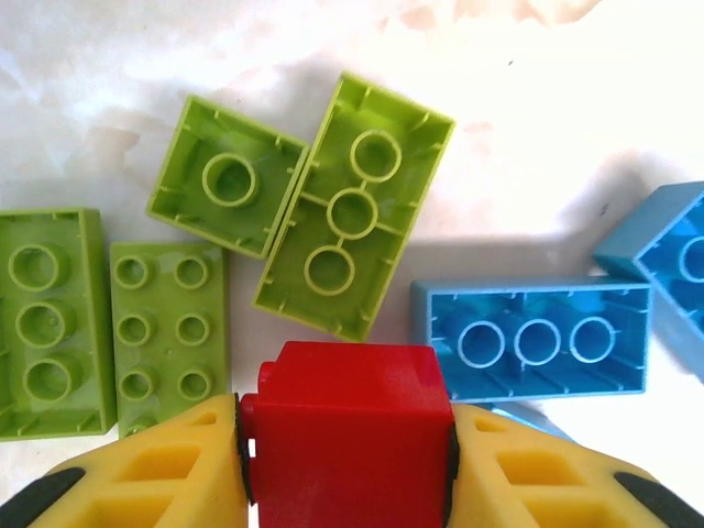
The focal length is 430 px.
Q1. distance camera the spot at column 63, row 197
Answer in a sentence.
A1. The z-distance from the camera to the spot at column 63, row 197 is 12.7 cm.

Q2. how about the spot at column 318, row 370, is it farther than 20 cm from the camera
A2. Nope.

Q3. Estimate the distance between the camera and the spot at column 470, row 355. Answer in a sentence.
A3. From the viewpoint of this photo, the spot at column 470, row 355 is 12.0 cm away.

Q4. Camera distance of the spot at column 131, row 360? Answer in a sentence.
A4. Judging by eye, the spot at column 131, row 360 is 12.3 cm from the camera.

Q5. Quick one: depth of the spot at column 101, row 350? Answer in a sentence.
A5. From where the picture was taken, the spot at column 101, row 350 is about 11.9 cm away.

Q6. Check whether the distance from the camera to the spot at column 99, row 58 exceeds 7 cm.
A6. Yep.

